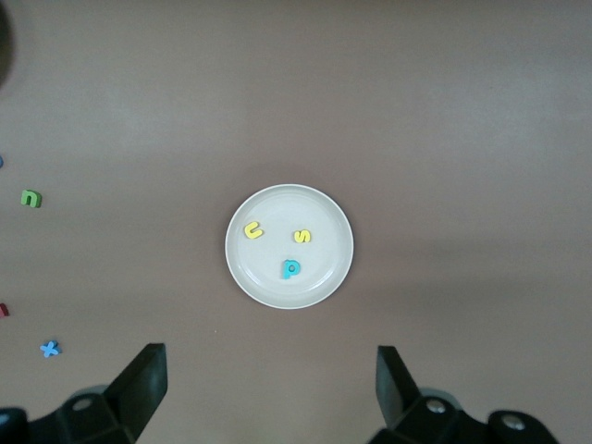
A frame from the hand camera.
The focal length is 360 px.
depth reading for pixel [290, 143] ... 55 centimeters.
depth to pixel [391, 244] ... 58 centimeters.
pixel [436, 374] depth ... 61 centimeters.
